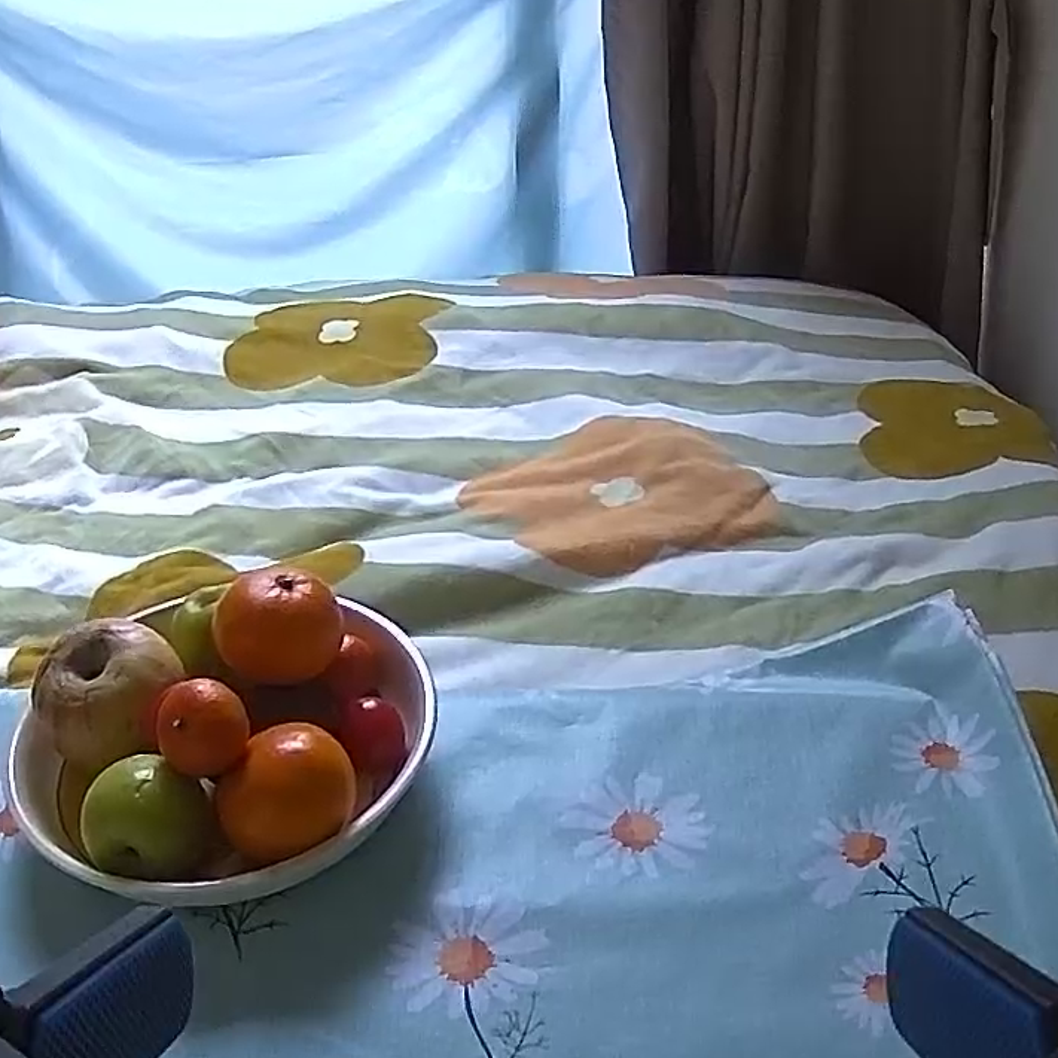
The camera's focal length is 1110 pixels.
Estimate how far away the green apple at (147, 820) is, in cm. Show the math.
Physical span ≈ 5.0 cm
Endpoints: (147, 753), (147, 878)
Span in the image = 878 − 753 = 125 px
Distance = focal length × physical span ÷ span in the image = 1110 × 5.0 ÷ 125 = 44.4 cm
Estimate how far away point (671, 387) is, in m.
1.201
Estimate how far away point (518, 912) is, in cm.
44.2
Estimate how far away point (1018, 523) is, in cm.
91.7
